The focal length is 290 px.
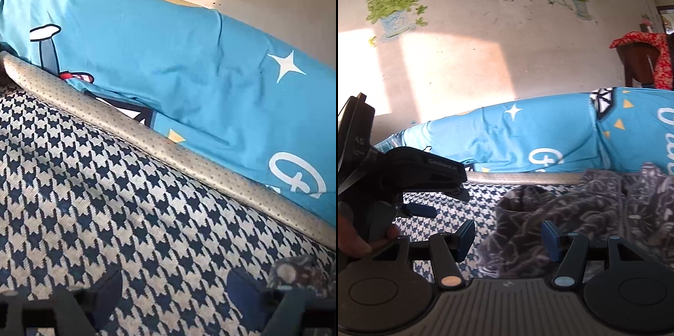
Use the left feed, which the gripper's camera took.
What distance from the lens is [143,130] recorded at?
346 millimetres

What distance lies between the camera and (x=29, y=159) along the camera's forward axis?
28.0 cm

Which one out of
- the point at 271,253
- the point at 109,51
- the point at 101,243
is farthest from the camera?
the point at 109,51

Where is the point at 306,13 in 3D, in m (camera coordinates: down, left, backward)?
(-0.615, -0.515, -0.907)

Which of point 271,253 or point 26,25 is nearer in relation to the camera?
point 271,253

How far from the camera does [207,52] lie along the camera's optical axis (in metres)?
0.320

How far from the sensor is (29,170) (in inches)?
10.62

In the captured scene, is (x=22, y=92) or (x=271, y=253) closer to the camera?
(x=271, y=253)

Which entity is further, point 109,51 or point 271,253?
point 109,51

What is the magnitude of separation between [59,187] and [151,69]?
0.181m

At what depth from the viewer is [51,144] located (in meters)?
0.314

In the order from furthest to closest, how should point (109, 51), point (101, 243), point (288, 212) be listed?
point (109, 51) → point (288, 212) → point (101, 243)

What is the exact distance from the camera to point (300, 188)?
32.2 centimetres

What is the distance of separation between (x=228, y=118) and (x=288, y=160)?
87 millimetres

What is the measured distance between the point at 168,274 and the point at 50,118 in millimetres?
245

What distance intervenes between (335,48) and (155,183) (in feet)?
4.049

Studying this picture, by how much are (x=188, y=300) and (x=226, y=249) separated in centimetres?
6.9

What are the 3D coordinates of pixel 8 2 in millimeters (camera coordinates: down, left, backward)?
(-292, 269, -378)

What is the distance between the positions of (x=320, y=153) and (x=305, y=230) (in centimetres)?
9.4

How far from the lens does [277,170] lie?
32.9cm

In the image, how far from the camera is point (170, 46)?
0.332m

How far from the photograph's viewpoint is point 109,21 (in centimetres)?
34.7

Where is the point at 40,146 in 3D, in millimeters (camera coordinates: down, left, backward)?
(-28, 146, -309)
